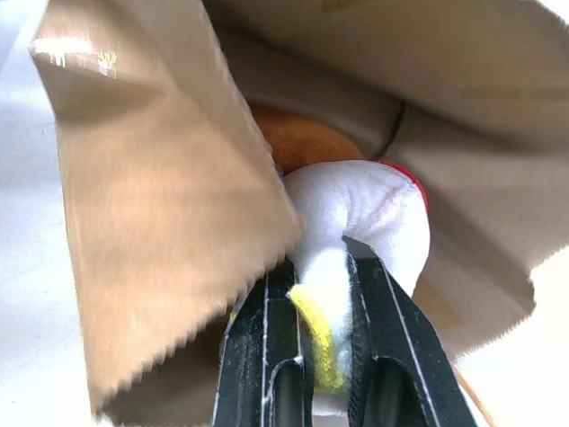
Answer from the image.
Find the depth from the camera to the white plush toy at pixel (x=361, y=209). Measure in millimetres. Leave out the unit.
99
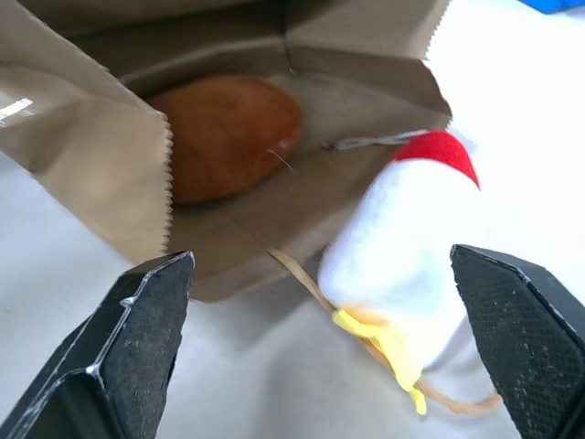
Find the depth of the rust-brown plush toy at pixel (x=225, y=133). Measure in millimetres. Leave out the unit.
188
